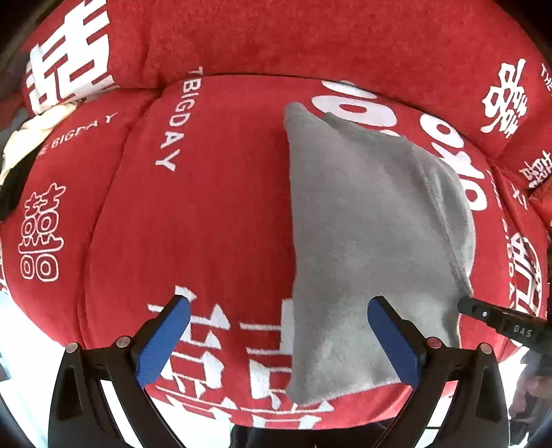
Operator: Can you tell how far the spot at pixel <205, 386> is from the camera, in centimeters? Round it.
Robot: 17 cm.
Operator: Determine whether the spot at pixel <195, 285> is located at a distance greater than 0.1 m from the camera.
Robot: yep
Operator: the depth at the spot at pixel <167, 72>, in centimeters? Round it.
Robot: Approximately 25 cm.
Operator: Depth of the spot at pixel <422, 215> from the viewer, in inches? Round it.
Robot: About 7 in.
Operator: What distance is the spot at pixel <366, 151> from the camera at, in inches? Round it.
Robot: The camera is 7 in from the spot at pixel <366, 151>.
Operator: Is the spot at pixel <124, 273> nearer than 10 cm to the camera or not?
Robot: nope
